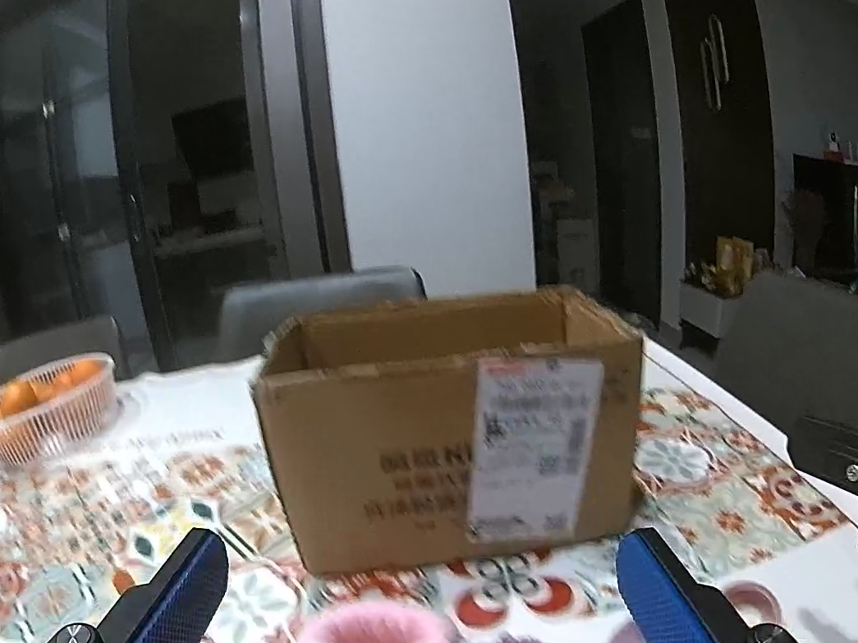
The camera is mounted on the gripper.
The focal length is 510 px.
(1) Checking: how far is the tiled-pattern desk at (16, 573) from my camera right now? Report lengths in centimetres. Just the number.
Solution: 33
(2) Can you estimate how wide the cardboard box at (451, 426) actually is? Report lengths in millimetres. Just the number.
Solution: 228
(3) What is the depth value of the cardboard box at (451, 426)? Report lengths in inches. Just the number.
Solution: 11
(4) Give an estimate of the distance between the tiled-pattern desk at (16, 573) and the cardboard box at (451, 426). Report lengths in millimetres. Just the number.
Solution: 419
